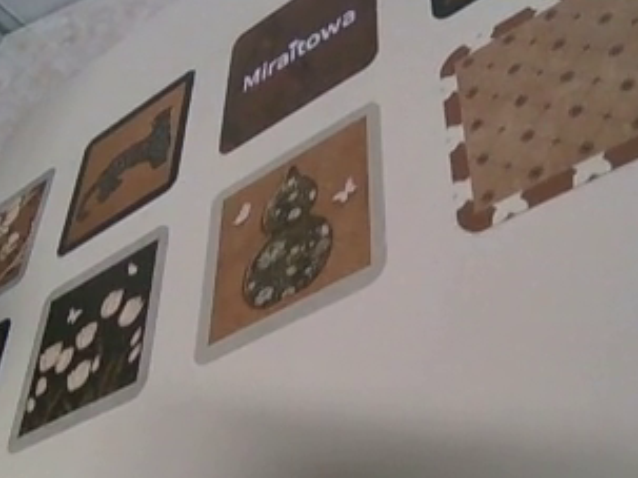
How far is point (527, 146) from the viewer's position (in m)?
0.111

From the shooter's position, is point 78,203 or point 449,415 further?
point 78,203

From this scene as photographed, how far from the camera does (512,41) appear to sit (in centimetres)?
12.5

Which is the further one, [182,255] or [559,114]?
[182,255]

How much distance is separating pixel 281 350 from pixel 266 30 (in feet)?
0.286

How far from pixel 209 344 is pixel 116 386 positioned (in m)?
0.023

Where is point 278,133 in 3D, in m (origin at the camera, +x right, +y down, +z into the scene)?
(-0.007, -0.019, 0.156)

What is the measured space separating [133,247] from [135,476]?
5.5 cm

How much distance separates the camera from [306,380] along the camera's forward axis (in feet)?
0.378

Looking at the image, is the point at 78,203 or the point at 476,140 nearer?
the point at 476,140

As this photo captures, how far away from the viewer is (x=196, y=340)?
0.138m

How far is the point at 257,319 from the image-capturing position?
5.12 inches

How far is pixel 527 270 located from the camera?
9.9cm

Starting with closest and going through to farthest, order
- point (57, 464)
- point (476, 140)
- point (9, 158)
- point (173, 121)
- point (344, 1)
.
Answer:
point (476, 140) → point (57, 464) → point (344, 1) → point (173, 121) → point (9, 158)

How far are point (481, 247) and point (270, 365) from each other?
0.037 m

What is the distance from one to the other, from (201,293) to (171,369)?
14 millimetres

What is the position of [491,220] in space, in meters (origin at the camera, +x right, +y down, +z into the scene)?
(0.023, -0.002, 0.108)

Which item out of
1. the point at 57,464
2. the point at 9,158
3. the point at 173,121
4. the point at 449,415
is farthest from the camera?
the point at 9,158

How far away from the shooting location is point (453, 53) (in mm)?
133

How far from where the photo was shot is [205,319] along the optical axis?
140 mm

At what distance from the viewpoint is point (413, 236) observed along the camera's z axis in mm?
116

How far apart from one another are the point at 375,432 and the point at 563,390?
0.025 metres

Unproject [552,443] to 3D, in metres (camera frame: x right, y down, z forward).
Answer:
(0.025, 0.022, 0.085)
